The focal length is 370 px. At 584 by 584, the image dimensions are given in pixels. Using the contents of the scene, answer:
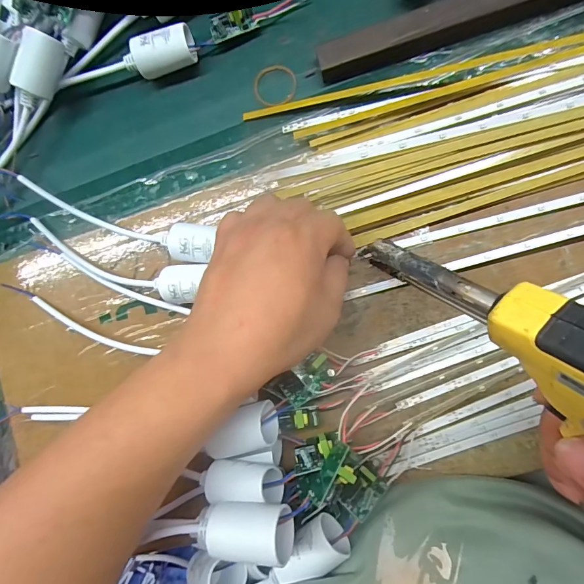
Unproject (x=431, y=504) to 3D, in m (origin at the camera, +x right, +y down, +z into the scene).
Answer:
(0.090, 0.137, 0.241)

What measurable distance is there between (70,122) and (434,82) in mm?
293

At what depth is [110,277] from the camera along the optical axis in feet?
0.966

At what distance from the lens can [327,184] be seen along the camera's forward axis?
0.255 m

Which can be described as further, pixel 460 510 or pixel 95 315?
pixel 95 315

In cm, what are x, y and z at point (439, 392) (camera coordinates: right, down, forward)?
(10.3, 7.0, 26.0)

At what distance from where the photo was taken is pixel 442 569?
217 millimetres

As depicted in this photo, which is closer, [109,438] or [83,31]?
[109,438]

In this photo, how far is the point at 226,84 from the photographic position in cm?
28.5

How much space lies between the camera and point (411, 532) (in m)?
0.235

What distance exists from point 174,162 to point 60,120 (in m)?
0.114

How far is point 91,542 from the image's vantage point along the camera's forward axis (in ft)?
0.577

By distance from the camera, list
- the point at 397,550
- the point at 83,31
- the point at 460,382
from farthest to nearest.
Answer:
the point at 83,31 → the point at 460,382 → the point at 397,550

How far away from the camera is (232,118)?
0.939 ft

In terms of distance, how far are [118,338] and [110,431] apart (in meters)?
0.133

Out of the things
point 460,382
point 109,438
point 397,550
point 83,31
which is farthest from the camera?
point 83,31

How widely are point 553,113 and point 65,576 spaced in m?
0.365

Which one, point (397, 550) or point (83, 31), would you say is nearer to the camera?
point (397, 550)

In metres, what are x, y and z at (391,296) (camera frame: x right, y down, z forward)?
(0.071, 0.003, 0.266)

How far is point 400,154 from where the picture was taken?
24.3cm

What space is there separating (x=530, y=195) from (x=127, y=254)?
0.298m

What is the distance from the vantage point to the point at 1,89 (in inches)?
11.47

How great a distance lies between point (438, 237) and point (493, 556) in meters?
0.196
